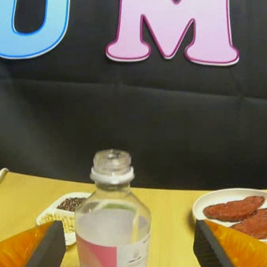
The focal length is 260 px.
In this image, which is closer: the bottle @ (112, 242) or the spot at pixel (163, 121)?
The bottle @ (112, 242).
Which of these two is further from the camera: the spot at pixel (132, 202), the spot at pixel (266, 21)?
The spot at pixel (266, 21).
Is the spot at pixel (128, 232) at a shallower depth than the spot at pixel (50, 111)? True or false?
True.
Please report the distance between the lens and the spot at pixel (198, 38). (in mm) Roughly is fine.
606 mm.
How far are the bottle @ (112, 242) and the spot at pixel (128, 232) from each other? (in mm) Roughly is fine.
13 mm.
what is distance of the spot at pixel (16, 89) to the camera
(in mm) Roughly is fine.
673 mm.
In three-dimensional space, how far apart are the spot at pixel (163, 121) and the spot at pixel (266, 21)? (in mm) Roughly is fine.
439 mm.
Now find how far the spot at pixel (132, 202) is from the spot at pixel (198, 38). (in mm) Roughly is fine.
573 mm.
